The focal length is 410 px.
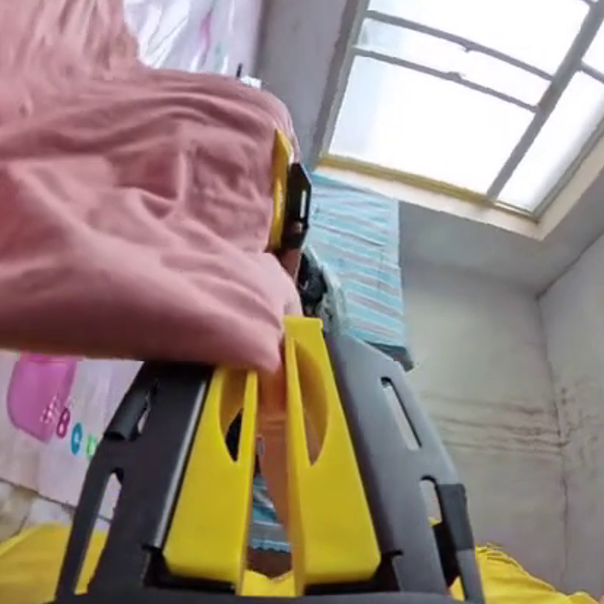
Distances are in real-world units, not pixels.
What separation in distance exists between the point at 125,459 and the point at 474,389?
2.834 metres

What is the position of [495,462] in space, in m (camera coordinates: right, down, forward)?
(1.254, 0.999, 2.356)

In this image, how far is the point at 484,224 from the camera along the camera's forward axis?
2.604 metres

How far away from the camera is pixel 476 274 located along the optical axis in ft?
9.918

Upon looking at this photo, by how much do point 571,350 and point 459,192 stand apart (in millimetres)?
1381

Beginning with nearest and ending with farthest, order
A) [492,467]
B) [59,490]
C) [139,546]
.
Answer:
[139,546]
[59,490]
[492,467]

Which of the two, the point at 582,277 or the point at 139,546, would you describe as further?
the point at 582,277

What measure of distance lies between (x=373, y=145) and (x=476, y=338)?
1.487m

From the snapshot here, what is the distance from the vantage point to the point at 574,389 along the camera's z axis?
2515 mm

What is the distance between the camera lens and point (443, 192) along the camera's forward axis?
104.38 inches

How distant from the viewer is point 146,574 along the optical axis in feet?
0.180

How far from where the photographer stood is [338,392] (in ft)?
0.311

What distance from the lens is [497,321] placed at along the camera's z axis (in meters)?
2.887

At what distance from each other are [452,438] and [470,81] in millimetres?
2122

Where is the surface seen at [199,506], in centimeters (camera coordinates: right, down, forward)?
(-1.8, 3.7, 6.7)

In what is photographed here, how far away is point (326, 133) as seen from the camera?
7.562 feet

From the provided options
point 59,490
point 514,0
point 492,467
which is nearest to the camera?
point 59,490

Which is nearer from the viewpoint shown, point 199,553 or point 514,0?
point 199,553

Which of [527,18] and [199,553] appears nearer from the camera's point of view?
[199,553]

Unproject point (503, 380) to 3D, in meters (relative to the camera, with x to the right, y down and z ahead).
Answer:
(1.416, 0.528, 2.658)

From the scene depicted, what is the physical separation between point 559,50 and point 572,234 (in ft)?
4.060

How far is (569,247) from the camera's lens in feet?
8.666

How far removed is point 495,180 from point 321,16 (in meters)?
1.549
